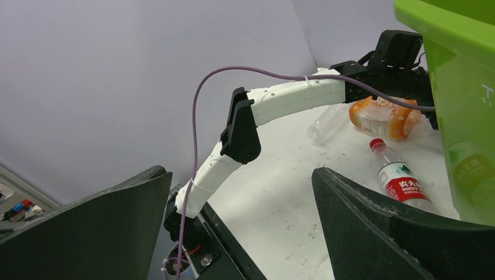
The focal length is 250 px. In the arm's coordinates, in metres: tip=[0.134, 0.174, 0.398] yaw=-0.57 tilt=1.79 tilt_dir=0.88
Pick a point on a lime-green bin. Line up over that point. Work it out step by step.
Lime-green bin: at (454, 23)
Going straight down, the gripper lands: below the image
Offset right in the image ≈ 0.175 m
Offset up in the image ≈ 0.103 m
Image right, in the arm's axes = (cos(yaw), sin(yaw)) = (cos(-0.57), sin(-0.57)) = (0.842, -0.540)
Image up, in the arm's axes = (-sin(yaw), cos(yaw)) = (0.540, 0.842)
Move = offset right · image right + offset up · image up = 0.175 · (0.842, -0.540) + 0.103 · (0.540, 0.842) = (0.203, -0.008) m
Goal = tip + move = (0.134, 0.174) + (0.203, -0.008) = (0.337, 0.166) m
Distance to move = √(0.203² + (-0.008)²) = 0.203 m
Already lined up (within 0.02 m)? 0.203 ≥ 0.02, so no
